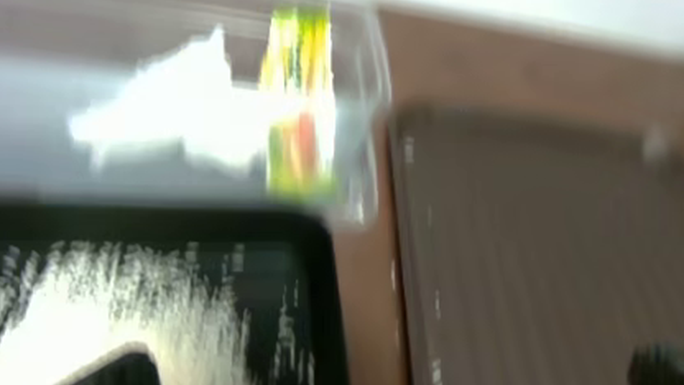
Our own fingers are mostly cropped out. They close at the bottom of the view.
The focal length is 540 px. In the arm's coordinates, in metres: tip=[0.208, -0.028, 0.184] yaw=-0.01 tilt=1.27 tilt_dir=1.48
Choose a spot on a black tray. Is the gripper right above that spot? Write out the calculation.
Black tray: pixel (250, 257)
Spot straight below the gripper: below the picture
Error right in the picture ≈ -0.042 m
Error up in the picture ≈ 0.165 m
Picture right, in the arm's axes = (cos(yaw), sin(yaw)) = (cos(-0.01), sin(-0.01)) = (1.000, -0.010)
Picture up, in the arm's axes = (-sin(yaw), cos(yaw)) = (0.010, 1.000)
Move = error right × picture right + error up × picture up = -0.042 × (1.000, -0.010) + 0.165 × (0.010, 1.000) = (-0.040, 0.165) m
Target = tip + move = (0.208, -0.028) + (-0.040, 0.165) = (0.168, 0.137) m
Length of the move = √((-0.040)² + 0.165²) = 0.170 m
Lined up (within 0.02 m)? 0.170 ≥ 0.02, so no
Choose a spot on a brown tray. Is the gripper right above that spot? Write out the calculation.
Brown tray: pixel (579, 260)
Spot straight below the gripper: below the picture
Error right in the picture ≈ 0.192 m
Error up in the picture ≈ 0.203 m
Picture right, in the arm's axes = (cos(yaw), sin(yaw)) = (cos(-0.01), sin(-0.01)) = (1.000, -0.010)
Picture up, in the arm's axes = (-sin(yaw), cos(yaw)) = (0.010, 1.000)
Move = error right × picture right + error up × picture up = 0.192 × (1.000, -0.010) + 0.203 × (0.010, 1.000) = (0.194, 0.201) m
Target = tip + move = (0.208, -0.028) + (0.194, 0.201) = (0.402, 0.173) m
Length of the move = √(0.194² + 0.201²) = 0.279 m
Lined up (within 0.02 m)? 0.279 ≥ 0.02, so no
